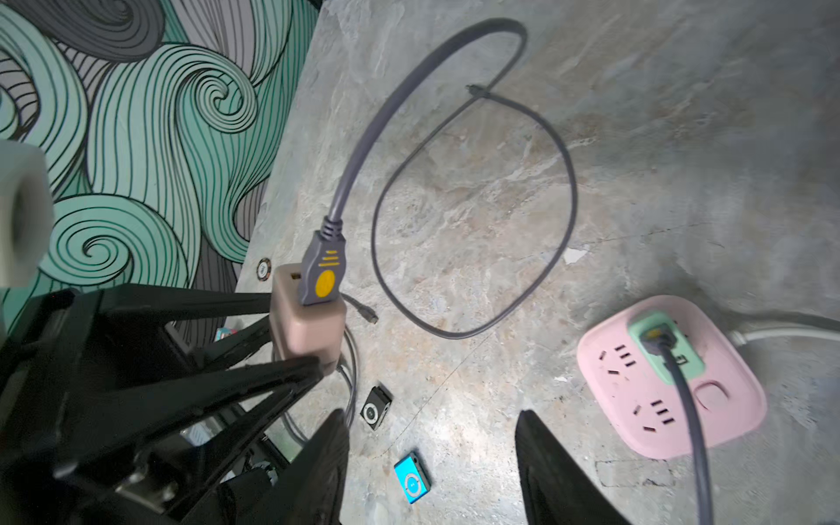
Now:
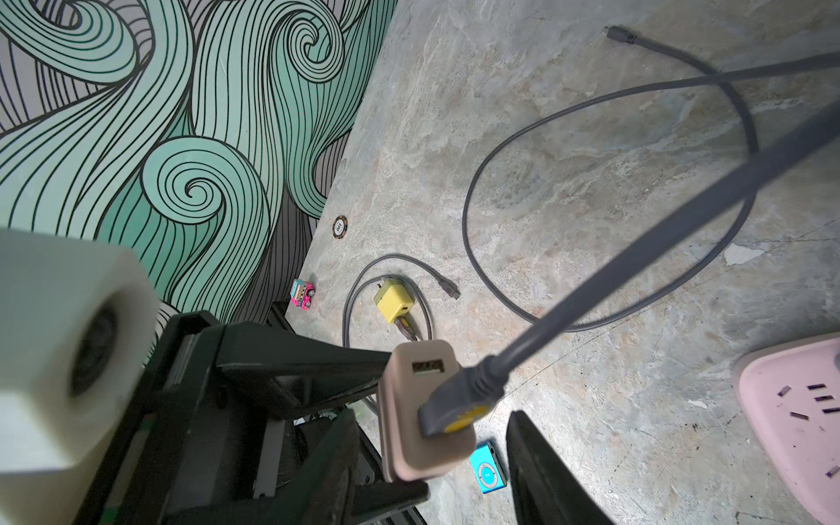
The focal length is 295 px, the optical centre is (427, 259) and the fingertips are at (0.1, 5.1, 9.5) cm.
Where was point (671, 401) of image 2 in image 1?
[543, 381]
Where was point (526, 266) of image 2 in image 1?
[429, 285]
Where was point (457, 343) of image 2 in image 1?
[379, 365]
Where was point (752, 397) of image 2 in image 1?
[586, 364]
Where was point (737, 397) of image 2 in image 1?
[579, 366]
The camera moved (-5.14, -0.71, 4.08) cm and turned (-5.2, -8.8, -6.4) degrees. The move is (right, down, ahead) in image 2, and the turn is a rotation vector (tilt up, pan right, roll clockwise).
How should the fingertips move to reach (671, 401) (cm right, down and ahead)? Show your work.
Match in image 1: (543, 381)
Lens distortion: small
Without the rotation = (543, 381) rotated by (5.2, 8.8, 6.4) degrees = (580, 373)
Disparity in x = 580 − 671 = -91 px
Pixels from centre = 580 − 427 = 153 px
Depth = (focal length × move right − pixels from centre × move ahead) ÷ disparity = (295 × (-5.14) − 153 × 4.08) ÷ (-91) = (-1516.3 − 624.24) ÷ (-91) = -2140.54 ÷ (-91) = 23.5 cm
Right of the camera ≈ 19.5 cm
Down from the camera ≈ 10.6 cm
From the fingertips = (right, down, depth) − fingertips = (19.5, 10.6, 23.5) − (0.1, 5.1, 9.5) = (19.4, 5.5, 14.0) cm
Between the fingers? no
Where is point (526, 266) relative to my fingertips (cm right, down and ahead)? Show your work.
Match in image 1: (429, 285)
Lens distortion: small
Without the rotation = (429, 285) rotated by (5.2, 8.8, 6.4) degrees = (473, 261)
Disparity in x = 473 − 526 = -53 px
Pixels from centre = 473 − 427 = 46 px
Depth = (focal length × move right − pixels from centre × move ahead) ÷ disparity = (295 × (-5.14) − 46 × 4.08) ÷ (-53) = (-1516.3 − 187.68) ÷ (-53) = -1703.98 ÷ (-53) = 32.2 cm
Right of the camera = (x − centre x) × depth ÷ focal length = (526 − 427) × 32.2 ÷ 295 = 10.8 cm
Down from the camera = (y − centre y) × depth ÷ focal length = (266 − 259) × 32.2 ÷ 295 = 0.8 cm
From the fingertips = (right, down, depth) − fingertips = (10.8, 0.8, 32.2) − (0.1, 5.1, 9.5) = (10.7, -4.3, 22.7) cm
Between the fingers? no
